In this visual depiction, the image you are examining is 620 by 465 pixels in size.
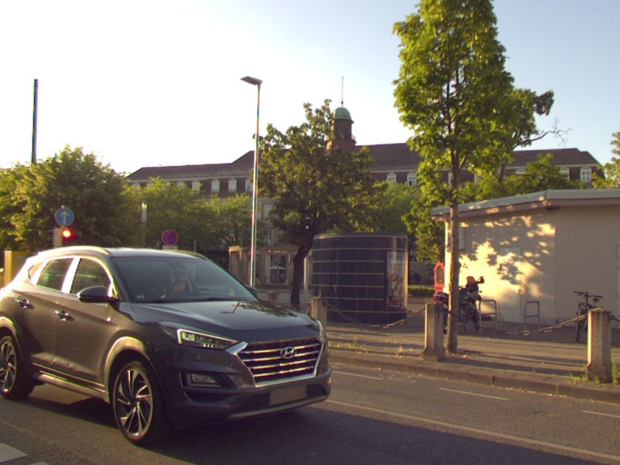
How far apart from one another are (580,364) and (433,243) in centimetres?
2863

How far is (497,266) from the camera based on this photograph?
66.1 feet

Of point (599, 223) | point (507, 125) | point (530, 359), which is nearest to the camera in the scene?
point (530, 359)

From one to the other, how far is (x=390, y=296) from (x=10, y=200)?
22.5 meters

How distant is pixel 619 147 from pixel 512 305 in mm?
18590

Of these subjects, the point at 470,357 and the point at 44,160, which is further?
the point at 44,160

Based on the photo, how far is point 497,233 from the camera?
2027cm

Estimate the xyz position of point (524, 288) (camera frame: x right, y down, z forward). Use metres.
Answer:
(6.86, 1.73, 19.02)

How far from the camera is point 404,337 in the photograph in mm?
14475

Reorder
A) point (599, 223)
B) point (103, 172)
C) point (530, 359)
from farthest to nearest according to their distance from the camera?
point (103, 172) → point (599, 223) → point (530, 359)

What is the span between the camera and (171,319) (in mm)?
4825

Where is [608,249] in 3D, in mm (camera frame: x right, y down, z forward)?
(8773, 497, 17409)

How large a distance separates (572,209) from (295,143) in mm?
10099

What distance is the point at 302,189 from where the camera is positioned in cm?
2092

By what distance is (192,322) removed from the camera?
4794mm

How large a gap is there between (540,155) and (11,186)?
2660 cm

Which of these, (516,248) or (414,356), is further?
(516,248)

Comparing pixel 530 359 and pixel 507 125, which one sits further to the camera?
pixel 507 125

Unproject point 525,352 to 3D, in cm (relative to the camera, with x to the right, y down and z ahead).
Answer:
(419, 228, 1152)

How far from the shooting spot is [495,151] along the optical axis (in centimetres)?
1144

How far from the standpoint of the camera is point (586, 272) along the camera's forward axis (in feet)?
57.8

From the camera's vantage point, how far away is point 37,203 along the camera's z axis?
28510 millimetres

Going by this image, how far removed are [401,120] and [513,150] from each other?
256cm
